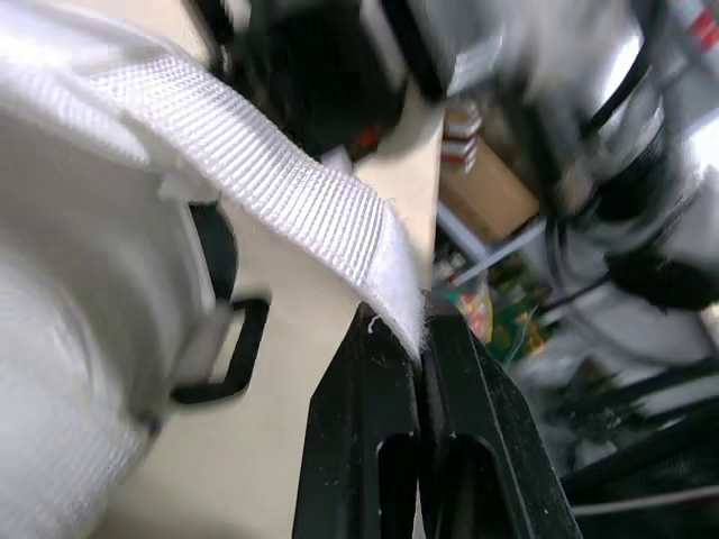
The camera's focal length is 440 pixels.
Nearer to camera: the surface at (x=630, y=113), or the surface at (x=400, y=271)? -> the surface at (x=400, y=271)
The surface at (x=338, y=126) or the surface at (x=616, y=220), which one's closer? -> the surface at (x=338, y=126)
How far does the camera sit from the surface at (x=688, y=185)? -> 231 mm
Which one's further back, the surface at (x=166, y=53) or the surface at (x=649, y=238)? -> the surface at (x=649, y=238)
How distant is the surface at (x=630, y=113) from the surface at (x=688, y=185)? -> 62 mm
